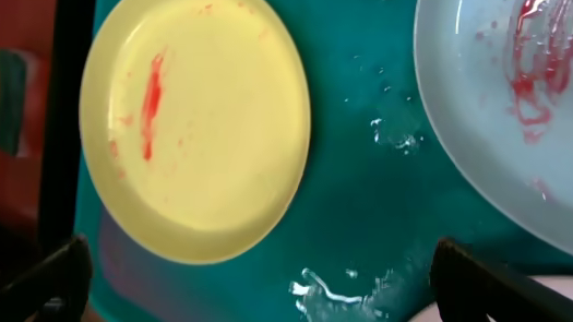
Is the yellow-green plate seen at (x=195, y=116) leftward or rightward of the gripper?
left
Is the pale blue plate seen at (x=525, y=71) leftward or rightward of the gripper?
right
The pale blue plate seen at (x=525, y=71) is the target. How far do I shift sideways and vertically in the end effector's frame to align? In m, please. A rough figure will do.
right 0.11 / up 0.03
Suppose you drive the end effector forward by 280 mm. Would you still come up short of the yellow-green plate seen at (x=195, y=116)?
no
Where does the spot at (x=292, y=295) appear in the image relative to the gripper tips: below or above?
below
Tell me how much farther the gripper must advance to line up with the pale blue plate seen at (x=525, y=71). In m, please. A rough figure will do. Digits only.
0.08
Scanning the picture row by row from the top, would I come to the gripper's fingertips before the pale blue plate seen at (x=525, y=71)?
no
